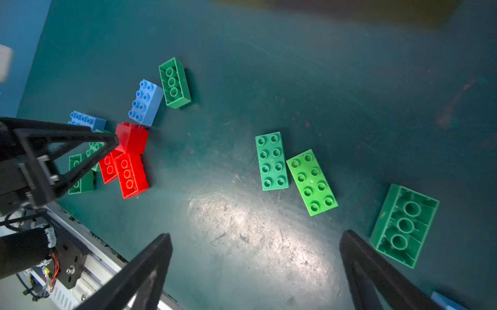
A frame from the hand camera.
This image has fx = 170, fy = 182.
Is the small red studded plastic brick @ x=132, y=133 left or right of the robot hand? My answer: left.
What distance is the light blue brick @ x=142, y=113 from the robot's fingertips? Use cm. 26.7 cm away.
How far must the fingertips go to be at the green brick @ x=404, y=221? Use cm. The fingertips are 17.4 cm from the green brick @ x=404, y=221.
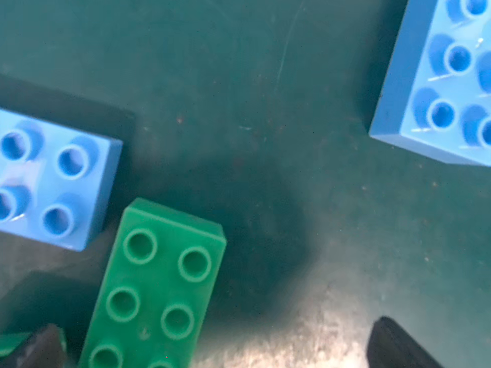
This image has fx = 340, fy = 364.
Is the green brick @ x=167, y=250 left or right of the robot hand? My answer: left.
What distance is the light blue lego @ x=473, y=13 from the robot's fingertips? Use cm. 11.9 cm away.
